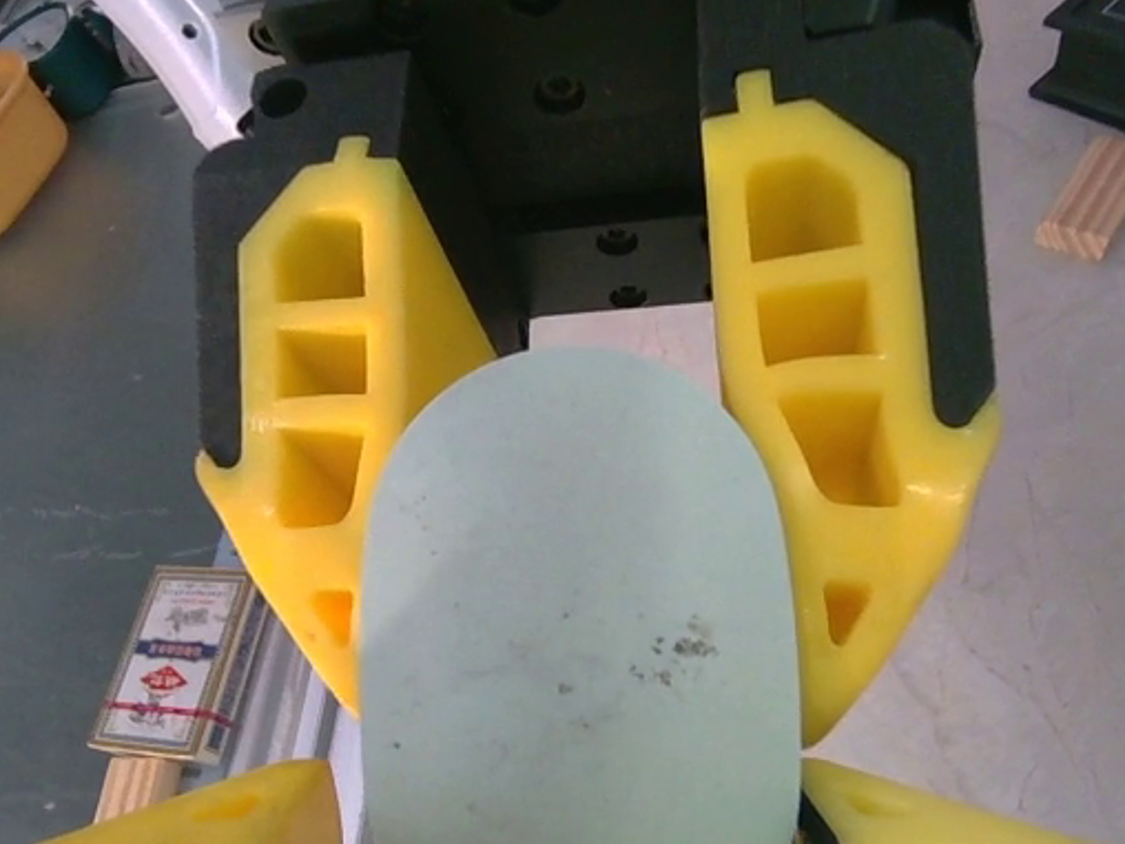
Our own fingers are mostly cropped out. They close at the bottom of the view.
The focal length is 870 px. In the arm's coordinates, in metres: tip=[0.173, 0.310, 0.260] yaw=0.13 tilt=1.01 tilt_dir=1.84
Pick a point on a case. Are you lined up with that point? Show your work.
Case: at (581, 676)
Spot straight below the gripper: (550, 807)
Offset right in the picture: about 0.009 m
Offset up in the picture: about 0.007 m
Picture right, in the arm's axes = (cos(yaw), sin(yaw)) = (cos(0.13), sin(0.13)) = (0.992, 0.130)
Picture up, in the arm's axes = (-sin(yaw), cos(yaw)) = (-0.130, 0.992)
Move = offset right * picture right + offset up * picture up = 0.009 * (0.992, 0.130) + 0.007 * (-0.130, 0.992) = (0.008, 0.008) m
Goal = tip + move = (0.173, 0.310) + (0.008, 0.008) = (0.181, 0.318) m
Distance to move = sqrt(0.008^2 + 0.008^2) = 0.011 m
Lined up (within 0.02 m)? 0.011 < 0.02, so yes
